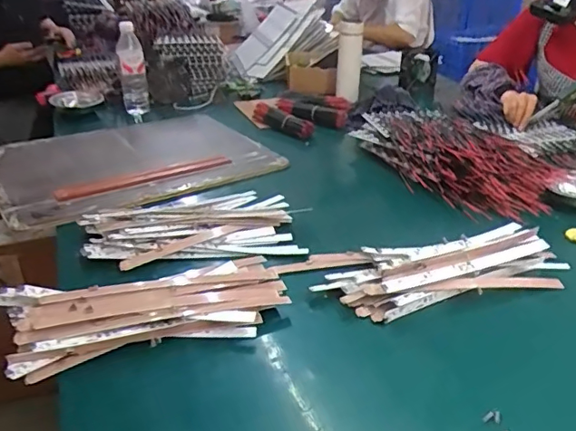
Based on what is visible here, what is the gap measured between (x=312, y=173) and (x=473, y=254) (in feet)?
2.111

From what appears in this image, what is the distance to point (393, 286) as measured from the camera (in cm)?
68.6

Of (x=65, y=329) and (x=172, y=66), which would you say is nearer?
(x=65, y=329)

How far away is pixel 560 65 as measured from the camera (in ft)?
4.656

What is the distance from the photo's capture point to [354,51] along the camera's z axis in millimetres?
1500

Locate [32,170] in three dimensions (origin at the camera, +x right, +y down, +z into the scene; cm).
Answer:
(-56.9, -10.0, 121.5)

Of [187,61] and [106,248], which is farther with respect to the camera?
[187,61]

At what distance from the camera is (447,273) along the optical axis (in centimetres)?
72.2

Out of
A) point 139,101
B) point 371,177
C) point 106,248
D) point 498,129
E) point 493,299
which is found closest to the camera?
point 493,299

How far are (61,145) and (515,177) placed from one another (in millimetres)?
1028

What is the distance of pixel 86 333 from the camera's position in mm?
630

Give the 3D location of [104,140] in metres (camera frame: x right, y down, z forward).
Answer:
(-0.441, -0.180, 1.308)

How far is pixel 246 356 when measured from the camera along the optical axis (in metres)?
0.638

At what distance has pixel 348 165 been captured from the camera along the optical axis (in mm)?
1290

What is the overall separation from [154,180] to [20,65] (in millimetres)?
1674

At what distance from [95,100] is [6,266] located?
0.541 meters

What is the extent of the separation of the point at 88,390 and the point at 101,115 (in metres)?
1.244

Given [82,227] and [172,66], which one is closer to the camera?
[82,227]

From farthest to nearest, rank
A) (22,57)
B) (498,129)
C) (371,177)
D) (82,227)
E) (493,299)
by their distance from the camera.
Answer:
(22,57) > (498,129) > (371,177) > (82,227) > (493,299)

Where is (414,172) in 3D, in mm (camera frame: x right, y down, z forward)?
(256, -88, 1078)

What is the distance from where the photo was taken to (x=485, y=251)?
2.511 ft

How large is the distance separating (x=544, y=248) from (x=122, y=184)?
30.67 inches

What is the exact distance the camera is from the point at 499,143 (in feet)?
3.406
